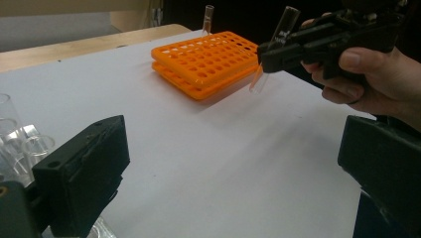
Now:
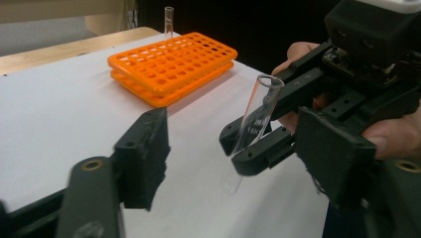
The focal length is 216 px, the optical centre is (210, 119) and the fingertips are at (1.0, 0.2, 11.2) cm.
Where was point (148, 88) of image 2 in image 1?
[189, 80]
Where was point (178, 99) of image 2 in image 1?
[214, 93]
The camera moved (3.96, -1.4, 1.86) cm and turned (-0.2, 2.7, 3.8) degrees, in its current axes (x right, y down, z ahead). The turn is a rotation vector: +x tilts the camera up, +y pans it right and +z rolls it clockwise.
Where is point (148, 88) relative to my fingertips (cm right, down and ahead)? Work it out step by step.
Same point in image 1: (189, 80)
Lens distortion: small
With the camera's turn undone = (189, 80) rotated by (0.2, -2.7, -3.8) degrees = (176, 81)
Parallax in x = 176 − 148 = 28 px
Pixels from centre = 176 − 210 = -34 px
Depth = (focal length × move right − pixels from centre × move ahead) / parallax = (216 × 3.96 − (-34) × 1.86) / 28 = (855.36 − (-63.24)) / 28 = 918.6 / 28 = 32.8 cm
Right of the camera = (x − centre x) × depth / focal length = (148 − 210) × 32.8 / 216 = -9.4 cm
Down from the camera = (y − centre y) × depth / focal length = (88 − 119) × 32.8 / 216 = -4.7 cm
From the fingertips = (right, down, depth) − fingertips = (-9.4, -4.7, 32.8) − (1.0, 0.2, 11.2) = (-10.4, -4.9, 21.6) cm
Is that point where the fingertips would close? no
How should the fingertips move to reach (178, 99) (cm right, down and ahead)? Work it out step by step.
Same point in image 1: (214, 93)
Lens distortion: small
With the camera's turn undone = (214, 93) rotated by (0.2, -2.7, -3.8) degrees = (202, 92)
Parallax in x = 202 − 178 = 24 px
Pixels from centre = 202 − 210 = -8 px
Depth = (focal length × move right − pixels from centre × move ahead) / parallax = (216 × 3.96 − (-8) × 1.86) / 24 = (855.36 − (-14.88)) / 24 = 870.24 / 24 = 36.3 cm
Right of the camera = (x − centre x) × depth / focal length = (178 − 210) × 36.3 / 216 = -5.4 cm
Down from the camera = (y − centre y) × depth / focal length = (99 − 119) × 36.3 / 216 = -3.4 cm
From the fingertips = (right, down, depth) − fingertips = (-5.4, -3.4, 36.3) − (1.0, 0.2, 11.2) = (-6.4, -3.6, 25.1) cm
Is that point where the fingertips would close? no
